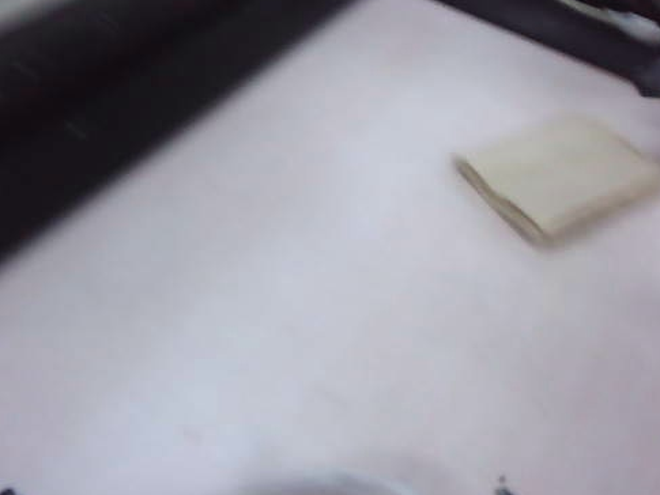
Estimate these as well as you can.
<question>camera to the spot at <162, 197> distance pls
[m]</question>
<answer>About 0.221 metres.</answer>
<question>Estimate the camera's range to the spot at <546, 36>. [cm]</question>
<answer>About 31.8 centimetres.</answer>
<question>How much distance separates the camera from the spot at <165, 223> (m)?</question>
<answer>About 0.213 metres.</answer>
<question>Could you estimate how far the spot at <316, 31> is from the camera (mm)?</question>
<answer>About 301 millimetres.</answer>
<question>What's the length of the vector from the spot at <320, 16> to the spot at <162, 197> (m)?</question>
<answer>About 0.134 metres.</answer>
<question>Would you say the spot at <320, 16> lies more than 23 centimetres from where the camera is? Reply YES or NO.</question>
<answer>YES.</answer>
